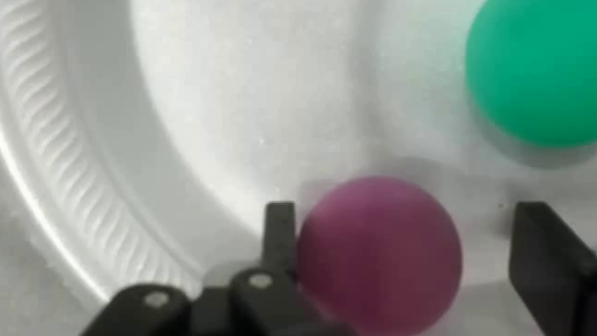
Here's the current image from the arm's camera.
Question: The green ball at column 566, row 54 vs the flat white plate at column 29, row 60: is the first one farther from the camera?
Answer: Nope

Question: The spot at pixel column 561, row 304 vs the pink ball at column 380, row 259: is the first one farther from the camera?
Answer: Nope

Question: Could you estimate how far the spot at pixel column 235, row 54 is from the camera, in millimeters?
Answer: Depth: 174mm.

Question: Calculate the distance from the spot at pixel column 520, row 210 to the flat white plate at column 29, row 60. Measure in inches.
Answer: About 4.8in.

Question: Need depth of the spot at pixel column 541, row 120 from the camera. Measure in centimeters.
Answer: The spot at pixel column 541, row 120 sits about 14.5cm away.

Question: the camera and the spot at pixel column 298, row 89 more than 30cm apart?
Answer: Nope

